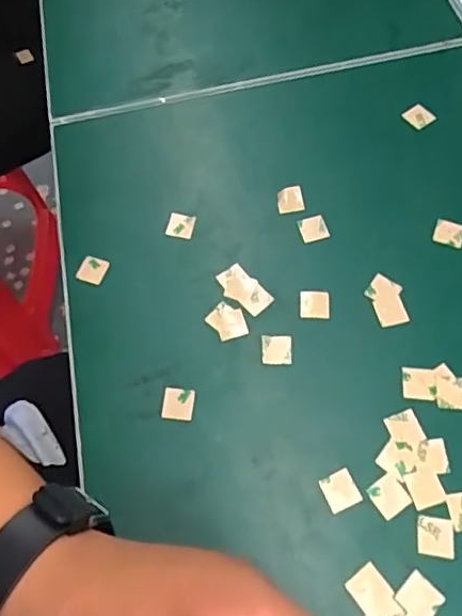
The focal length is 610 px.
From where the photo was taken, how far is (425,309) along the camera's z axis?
333mm

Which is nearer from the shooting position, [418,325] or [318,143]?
[418,325]

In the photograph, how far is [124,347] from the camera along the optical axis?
1.083ft

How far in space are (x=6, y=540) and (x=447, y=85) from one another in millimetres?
362

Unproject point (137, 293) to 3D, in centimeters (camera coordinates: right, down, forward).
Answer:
(-5.3, -0.9, 34.4)

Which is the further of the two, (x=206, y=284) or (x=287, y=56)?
(x=287, y=56)

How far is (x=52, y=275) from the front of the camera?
3.419 feet

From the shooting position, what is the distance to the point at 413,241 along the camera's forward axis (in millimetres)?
352

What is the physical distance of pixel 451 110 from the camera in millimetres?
386

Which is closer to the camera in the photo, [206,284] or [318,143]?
[206,284]

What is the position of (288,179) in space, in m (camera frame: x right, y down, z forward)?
(0.035, -0.078, 0.368)

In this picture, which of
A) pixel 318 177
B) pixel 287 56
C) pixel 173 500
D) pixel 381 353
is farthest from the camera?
pixel 287 56

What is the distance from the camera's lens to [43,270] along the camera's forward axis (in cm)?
104.3

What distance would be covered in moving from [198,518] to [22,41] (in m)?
0.57

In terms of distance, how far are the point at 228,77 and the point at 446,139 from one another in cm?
14.8

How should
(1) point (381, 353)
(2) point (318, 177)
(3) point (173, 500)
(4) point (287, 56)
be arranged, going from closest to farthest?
(3) point (173, 500) → (1) point (381, 353) → (2) point (318, 177) → (4) point (287, 56)

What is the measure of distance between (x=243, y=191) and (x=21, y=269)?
35.50 inches

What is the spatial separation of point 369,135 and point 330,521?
231 millimetres

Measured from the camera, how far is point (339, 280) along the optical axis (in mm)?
342

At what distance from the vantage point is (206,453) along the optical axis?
0.31 meters

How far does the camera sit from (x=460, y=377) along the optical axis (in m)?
0.32

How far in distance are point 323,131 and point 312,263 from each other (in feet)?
0.32

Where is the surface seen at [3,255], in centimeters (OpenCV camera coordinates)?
(-44.8, -10.3, 118.1)
